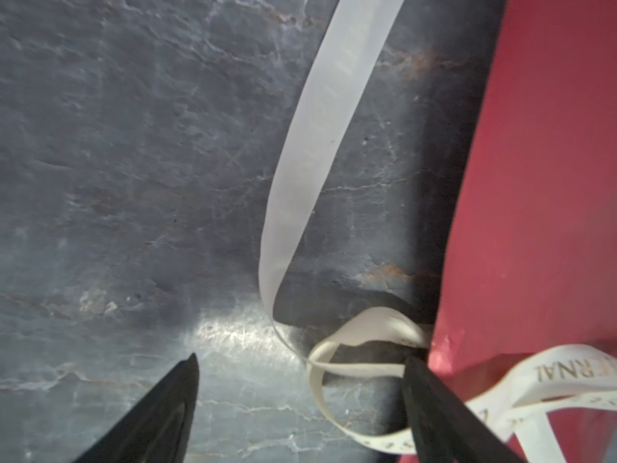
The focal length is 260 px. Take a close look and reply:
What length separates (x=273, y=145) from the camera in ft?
0.367

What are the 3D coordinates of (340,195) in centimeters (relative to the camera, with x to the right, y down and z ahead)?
(1.5, -1.7, 12.7)

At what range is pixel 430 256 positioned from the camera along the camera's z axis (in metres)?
0.154

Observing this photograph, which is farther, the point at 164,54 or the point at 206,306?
the point at 206,306

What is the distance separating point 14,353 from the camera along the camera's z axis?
93 mm

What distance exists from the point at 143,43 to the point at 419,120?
0.408ft

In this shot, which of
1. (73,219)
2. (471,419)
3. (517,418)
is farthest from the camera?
(517,418)

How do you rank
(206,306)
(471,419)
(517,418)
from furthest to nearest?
(517,418) > (206,306) > (471,419)

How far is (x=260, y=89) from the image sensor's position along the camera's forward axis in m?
0.106

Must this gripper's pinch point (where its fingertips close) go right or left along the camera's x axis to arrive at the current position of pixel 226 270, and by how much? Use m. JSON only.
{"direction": "left", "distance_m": 0.031}

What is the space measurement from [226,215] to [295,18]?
81 mm

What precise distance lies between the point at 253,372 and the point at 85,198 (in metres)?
0.102

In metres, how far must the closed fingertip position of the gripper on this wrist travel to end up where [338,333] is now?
0.046

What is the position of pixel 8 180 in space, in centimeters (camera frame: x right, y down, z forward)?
(-10.3, -1.6, 8.3)

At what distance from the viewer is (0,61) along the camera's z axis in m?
0.077

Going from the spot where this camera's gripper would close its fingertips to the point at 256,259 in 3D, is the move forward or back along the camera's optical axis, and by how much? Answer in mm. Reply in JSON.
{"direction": "forward", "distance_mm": 24}

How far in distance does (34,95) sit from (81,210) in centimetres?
3.8

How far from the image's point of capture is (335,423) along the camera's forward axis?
14.9 centimetres

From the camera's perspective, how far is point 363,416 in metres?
0.160

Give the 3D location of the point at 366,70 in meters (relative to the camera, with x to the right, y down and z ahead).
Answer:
(0.026, -0.069, 0.120)

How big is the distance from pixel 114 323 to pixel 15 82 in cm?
8.6

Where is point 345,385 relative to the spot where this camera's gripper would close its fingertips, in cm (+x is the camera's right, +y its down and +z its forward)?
(2.7, 3.2, 5.6)

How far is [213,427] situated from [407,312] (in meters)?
0.118

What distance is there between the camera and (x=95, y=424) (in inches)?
4.24

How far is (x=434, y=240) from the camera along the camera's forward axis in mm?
153

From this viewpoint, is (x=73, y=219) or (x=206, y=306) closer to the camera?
(x=73, y=219)

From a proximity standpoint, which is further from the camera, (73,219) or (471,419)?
(73,219)
